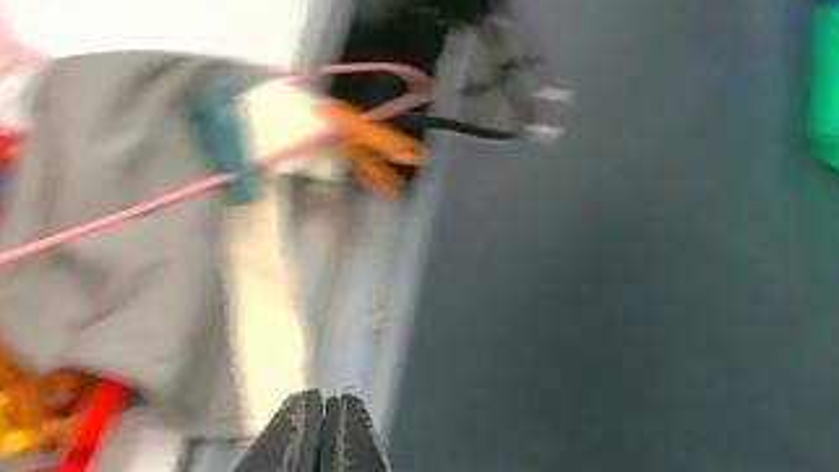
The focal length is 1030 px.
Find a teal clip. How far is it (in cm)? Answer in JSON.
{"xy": [220, 126], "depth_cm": 48.8}
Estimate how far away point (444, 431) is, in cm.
52.7
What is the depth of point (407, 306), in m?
0.549
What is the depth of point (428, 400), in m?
0.531
